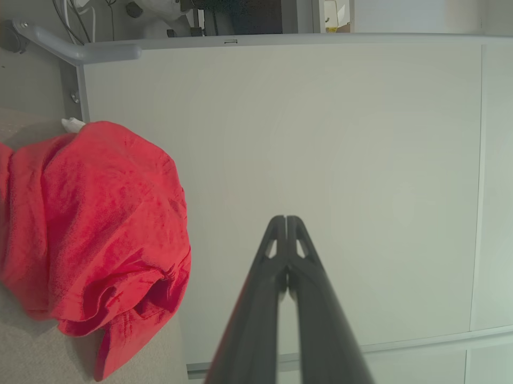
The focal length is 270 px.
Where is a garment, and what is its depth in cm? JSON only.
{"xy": [93, 229], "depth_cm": 19.6}
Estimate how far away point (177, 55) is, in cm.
68.6
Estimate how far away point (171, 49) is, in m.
0.683
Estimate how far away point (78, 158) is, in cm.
20.1
